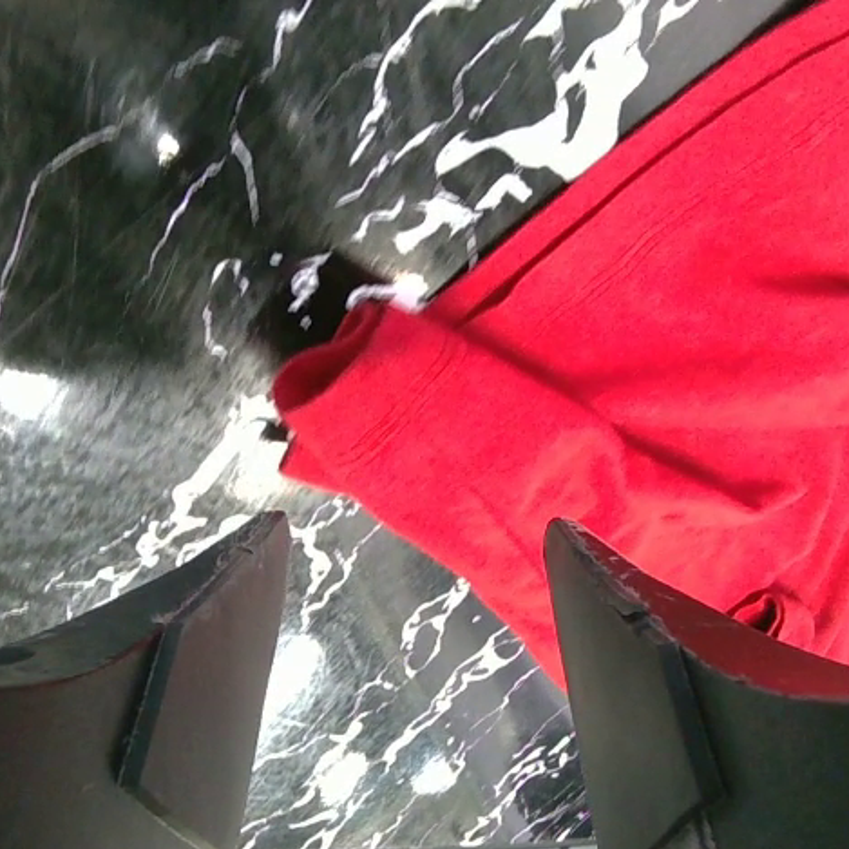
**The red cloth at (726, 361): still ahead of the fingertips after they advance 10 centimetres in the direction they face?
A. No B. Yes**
A

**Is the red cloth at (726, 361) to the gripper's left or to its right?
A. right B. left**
A

